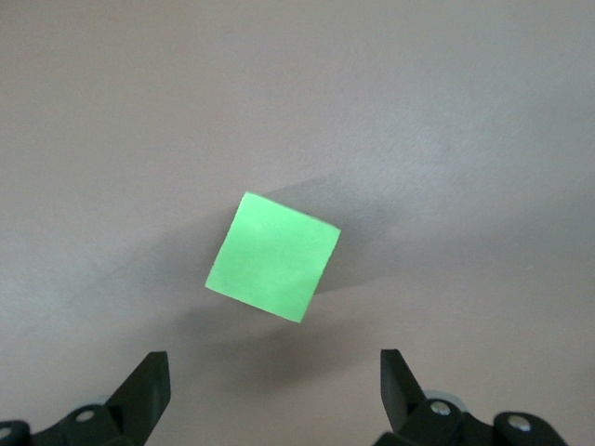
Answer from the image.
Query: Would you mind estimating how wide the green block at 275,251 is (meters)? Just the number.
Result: 0.06
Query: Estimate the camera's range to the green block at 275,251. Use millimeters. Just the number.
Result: 203
